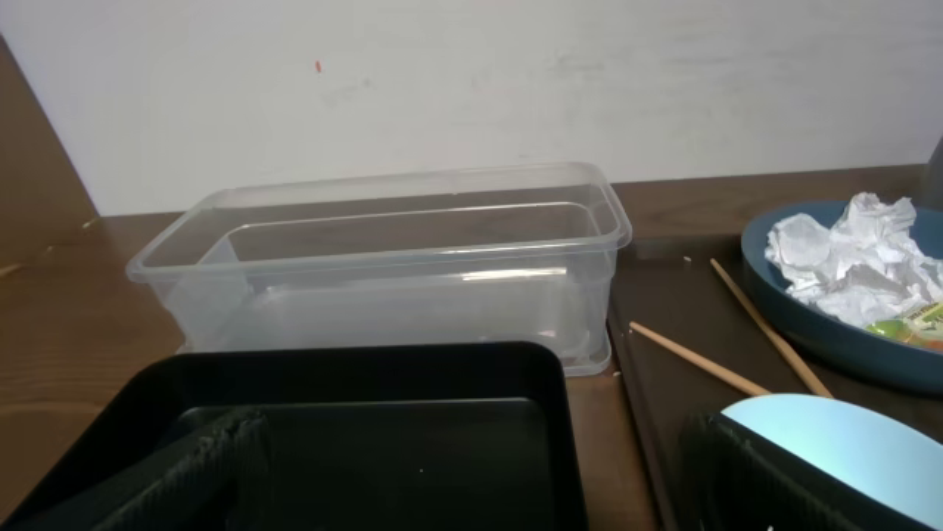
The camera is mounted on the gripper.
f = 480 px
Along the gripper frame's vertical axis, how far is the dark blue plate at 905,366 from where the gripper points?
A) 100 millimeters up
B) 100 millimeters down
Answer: B) 100 millimeters down
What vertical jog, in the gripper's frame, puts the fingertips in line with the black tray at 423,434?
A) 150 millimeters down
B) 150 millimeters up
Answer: A) 150 millimeters down
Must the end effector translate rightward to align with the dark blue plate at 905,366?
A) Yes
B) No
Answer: A) Yes
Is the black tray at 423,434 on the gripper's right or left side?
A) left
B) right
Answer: A) left
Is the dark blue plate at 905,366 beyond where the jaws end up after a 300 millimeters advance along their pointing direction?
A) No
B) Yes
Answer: A) No
